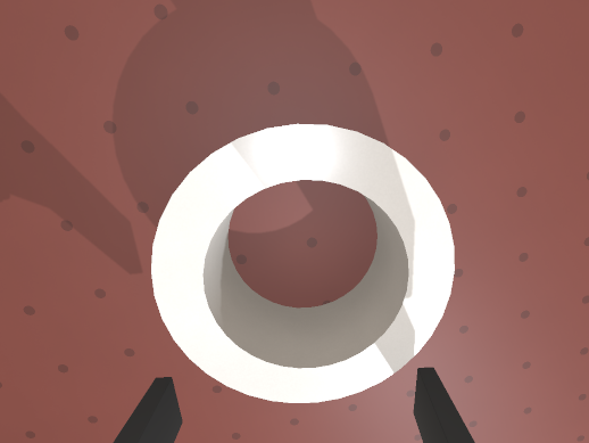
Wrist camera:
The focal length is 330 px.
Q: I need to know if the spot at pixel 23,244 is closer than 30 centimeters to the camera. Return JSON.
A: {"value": true}
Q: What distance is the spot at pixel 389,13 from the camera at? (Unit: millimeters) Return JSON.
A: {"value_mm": 141}
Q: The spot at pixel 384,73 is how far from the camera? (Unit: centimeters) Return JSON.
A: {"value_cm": 14.7}
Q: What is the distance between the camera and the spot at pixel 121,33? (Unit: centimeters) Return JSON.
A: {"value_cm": 14.4}
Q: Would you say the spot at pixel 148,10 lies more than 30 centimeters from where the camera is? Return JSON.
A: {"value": false}
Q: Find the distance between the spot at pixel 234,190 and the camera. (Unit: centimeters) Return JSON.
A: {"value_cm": 11.2}
